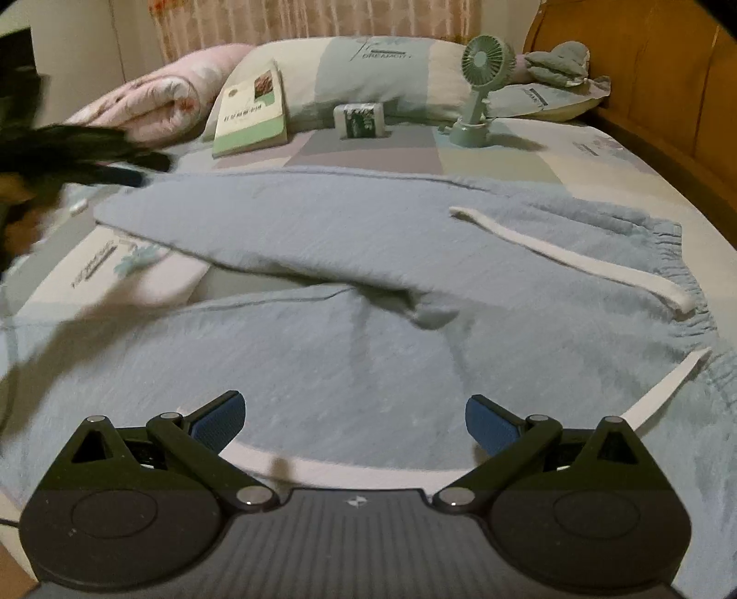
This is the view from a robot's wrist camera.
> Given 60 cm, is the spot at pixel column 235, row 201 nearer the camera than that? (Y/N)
Y
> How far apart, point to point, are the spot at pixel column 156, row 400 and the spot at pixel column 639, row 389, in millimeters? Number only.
313
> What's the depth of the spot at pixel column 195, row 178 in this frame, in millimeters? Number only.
534
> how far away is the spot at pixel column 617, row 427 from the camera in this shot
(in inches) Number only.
2.8
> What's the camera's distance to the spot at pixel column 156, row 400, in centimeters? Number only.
20.1
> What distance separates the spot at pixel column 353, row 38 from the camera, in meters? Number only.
0.631
